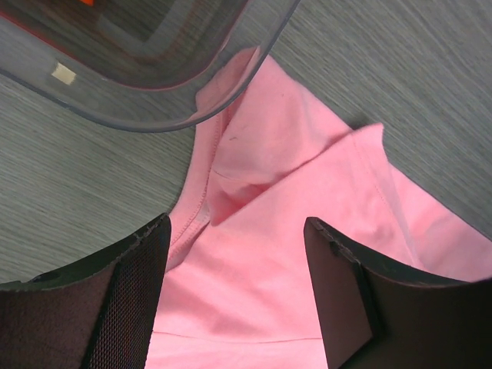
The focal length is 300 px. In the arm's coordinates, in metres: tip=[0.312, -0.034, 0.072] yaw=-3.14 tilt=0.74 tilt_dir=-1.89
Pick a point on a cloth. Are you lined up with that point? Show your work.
Cloth: at (277, 161)
Where the gripper would land, going straight down: (220, 202)
Gap right in the image ≈ 0.035 m
Gap up in the image ≈ 0.026 m
Image right, in the arm's axes = (cos(yaw), sin(yaw)) = (cos(-3.14), sin(-3.14)) = (-1.000, -0.002)
Image up, in the arm's axes = (-sin(yaw), cos(yaw)) = (0.002, -1.000)
Move = gap right · image right + gap up · image up = 0.035 · (-1.000, -0.002) + 0.026 · (0.002, -1.000) = (-0.035, -0.026) m
Target = tip + move = (0.312, -0.034) + (-0.035, -0.026) = (0.277, -0.060) m
Distance to move = √((-0.035)² + (-0.026)²) = 0.044 m
Lined up (within 0.02 m)? 0.044 ≥ 0.02, so no
